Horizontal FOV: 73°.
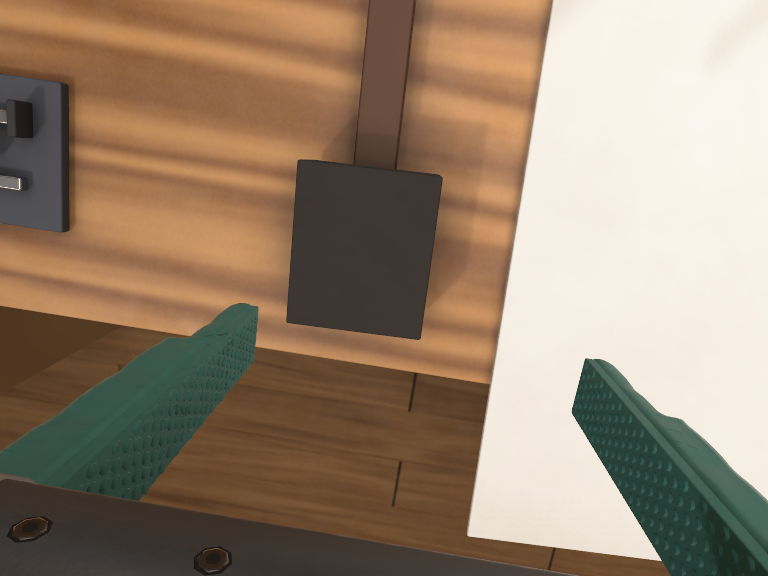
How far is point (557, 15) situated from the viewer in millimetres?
405

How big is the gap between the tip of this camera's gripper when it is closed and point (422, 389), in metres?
1.114

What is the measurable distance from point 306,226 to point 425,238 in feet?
0.302

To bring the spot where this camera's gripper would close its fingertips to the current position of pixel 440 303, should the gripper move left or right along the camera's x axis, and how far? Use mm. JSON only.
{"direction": "right", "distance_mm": 39}

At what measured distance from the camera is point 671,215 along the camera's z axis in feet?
1.428

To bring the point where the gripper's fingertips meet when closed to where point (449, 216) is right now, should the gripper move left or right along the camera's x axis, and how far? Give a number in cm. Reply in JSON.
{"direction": "right", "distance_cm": 4.5}

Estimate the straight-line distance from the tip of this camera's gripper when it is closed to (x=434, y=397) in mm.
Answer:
1124

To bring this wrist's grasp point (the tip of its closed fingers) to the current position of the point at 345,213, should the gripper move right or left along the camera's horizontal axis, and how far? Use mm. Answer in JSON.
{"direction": "left", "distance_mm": 42}

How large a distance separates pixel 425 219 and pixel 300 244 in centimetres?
9.9

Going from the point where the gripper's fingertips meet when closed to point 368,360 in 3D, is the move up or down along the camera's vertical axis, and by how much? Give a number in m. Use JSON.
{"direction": "down", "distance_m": 0.041}

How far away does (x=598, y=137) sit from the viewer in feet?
1.392

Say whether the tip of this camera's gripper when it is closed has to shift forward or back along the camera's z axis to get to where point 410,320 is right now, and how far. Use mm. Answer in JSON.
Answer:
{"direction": "forward", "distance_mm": 204}

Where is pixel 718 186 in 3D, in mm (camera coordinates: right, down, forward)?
(277, -84, 427)

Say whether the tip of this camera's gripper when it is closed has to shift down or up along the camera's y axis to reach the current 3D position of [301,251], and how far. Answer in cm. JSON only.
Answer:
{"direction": "up", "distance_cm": 5.7}

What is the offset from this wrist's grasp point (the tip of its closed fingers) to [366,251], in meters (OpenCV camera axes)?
(-0.026, -0.057, 0.193)

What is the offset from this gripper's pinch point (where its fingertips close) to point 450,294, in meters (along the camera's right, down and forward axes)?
(0.048, -0.023, 0.266)

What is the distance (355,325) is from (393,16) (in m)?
0.240

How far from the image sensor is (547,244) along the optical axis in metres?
0.448

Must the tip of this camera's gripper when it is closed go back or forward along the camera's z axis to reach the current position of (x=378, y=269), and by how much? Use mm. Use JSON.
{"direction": "forward", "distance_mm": 196}

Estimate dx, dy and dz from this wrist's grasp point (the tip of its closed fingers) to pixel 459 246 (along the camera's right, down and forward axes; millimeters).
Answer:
(55, -66, 255)
